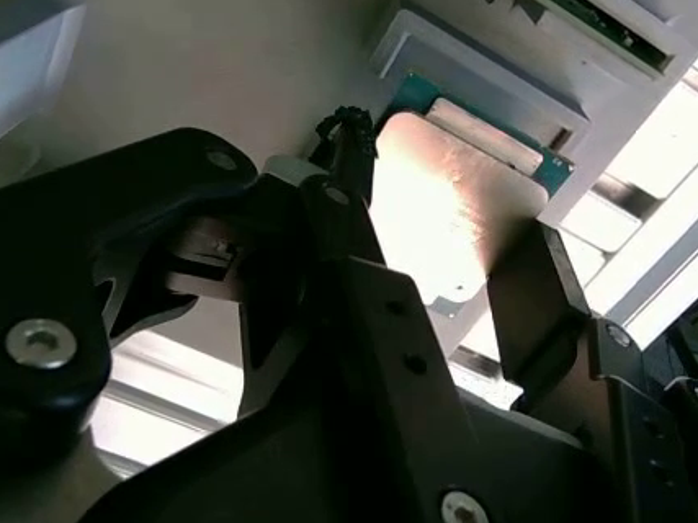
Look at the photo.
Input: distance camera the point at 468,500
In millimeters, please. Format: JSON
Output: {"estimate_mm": 67}
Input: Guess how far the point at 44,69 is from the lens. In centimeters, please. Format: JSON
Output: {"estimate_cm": 16.6}
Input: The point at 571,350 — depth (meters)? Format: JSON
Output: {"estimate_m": 0.123}
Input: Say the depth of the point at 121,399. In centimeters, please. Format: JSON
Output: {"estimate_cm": 25.4}
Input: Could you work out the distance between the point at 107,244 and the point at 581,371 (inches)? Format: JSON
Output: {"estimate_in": 3.1}
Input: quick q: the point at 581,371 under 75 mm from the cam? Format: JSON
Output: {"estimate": false}
